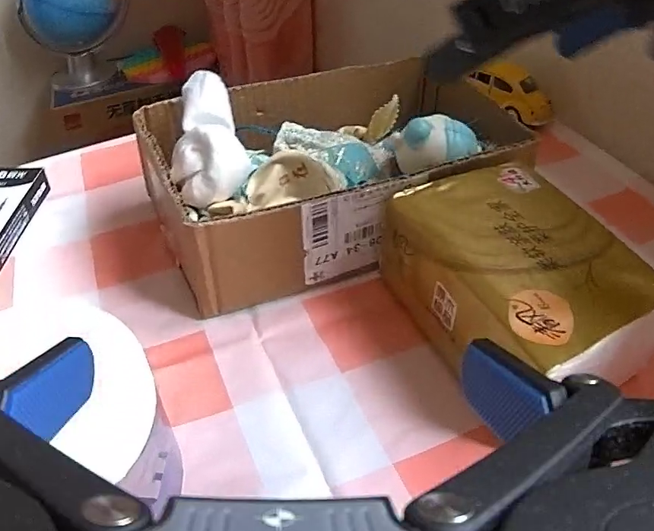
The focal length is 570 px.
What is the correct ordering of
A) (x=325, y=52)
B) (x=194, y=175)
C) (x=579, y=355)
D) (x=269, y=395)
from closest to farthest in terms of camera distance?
(x=579, y=355) < (x=269, y=395) < (x=194, y=175) < (x=325, y=52)

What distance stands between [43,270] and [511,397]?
1.039 feet

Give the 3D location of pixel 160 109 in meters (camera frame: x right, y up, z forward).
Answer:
(-0.109, 0.102, 0.351)

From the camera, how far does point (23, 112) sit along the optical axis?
1.11 m

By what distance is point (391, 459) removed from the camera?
0.24 m

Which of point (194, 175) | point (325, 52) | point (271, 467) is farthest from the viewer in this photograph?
point (325, 52)

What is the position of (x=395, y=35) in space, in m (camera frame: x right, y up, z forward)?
(0.095, 0.300, 0.700)

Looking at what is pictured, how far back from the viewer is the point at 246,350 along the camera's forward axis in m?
0.29

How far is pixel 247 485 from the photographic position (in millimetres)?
233

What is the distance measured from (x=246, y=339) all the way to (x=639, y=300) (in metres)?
0.20

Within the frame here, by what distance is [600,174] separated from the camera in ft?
1.36

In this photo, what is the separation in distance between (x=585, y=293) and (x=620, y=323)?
0.02 m

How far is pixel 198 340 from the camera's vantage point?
0.30 meters

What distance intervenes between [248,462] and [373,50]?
66.0 centimetres

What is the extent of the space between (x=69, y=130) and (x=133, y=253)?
2.483 ft

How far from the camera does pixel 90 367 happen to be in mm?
134

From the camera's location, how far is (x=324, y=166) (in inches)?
12.40

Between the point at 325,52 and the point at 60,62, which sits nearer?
the point at 325,52

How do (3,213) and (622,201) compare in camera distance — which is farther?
(622,201)

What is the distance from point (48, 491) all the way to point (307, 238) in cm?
23.6

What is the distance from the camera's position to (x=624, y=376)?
25.5cm

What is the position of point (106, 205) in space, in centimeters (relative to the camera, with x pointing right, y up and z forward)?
(-16.0, 4.2, 38.9)

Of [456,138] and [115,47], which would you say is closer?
[456,138]
